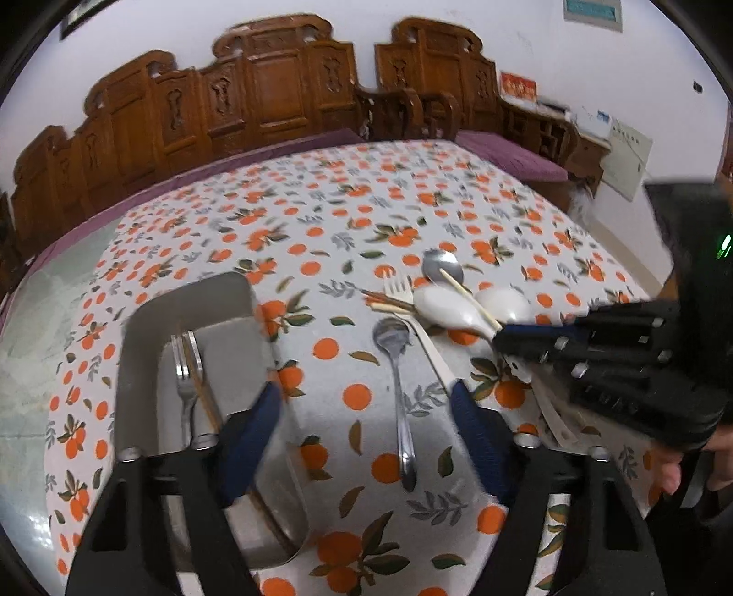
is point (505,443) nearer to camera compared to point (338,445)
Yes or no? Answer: Yes.
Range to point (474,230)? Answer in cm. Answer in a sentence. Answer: From the look of it, point (474,230) is 34 centimetres from the camera.
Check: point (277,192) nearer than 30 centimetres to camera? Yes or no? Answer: No.
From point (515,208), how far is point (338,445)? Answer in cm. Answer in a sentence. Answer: Point (338,445) lies at a distance from point (515,208) of about 43 centimetres.
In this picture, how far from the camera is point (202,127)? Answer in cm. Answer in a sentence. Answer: The z-distance from the camera to point (202,127) is 85 centimetres.
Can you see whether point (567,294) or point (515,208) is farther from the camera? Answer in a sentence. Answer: Of the pair point (567,294) and point (515,208), the one farther out is point (515,208).
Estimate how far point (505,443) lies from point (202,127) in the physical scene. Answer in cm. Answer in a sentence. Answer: Point (202,127) and point (505,443) are 135 centimetres apart.
